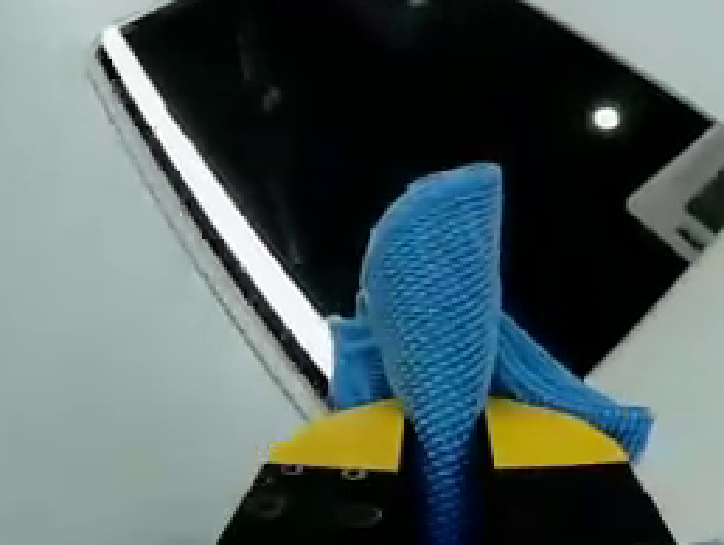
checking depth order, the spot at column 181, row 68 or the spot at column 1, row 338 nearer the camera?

the spot at column 1, row 338

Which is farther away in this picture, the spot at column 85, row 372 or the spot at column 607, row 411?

the spot at column 85, row 372

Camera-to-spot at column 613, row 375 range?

roughly 14.2 cm

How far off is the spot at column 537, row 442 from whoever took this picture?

roughly 8.9 cm

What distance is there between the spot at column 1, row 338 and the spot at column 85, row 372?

roughly 3.5 cm

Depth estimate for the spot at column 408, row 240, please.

roughly 11.8 cm

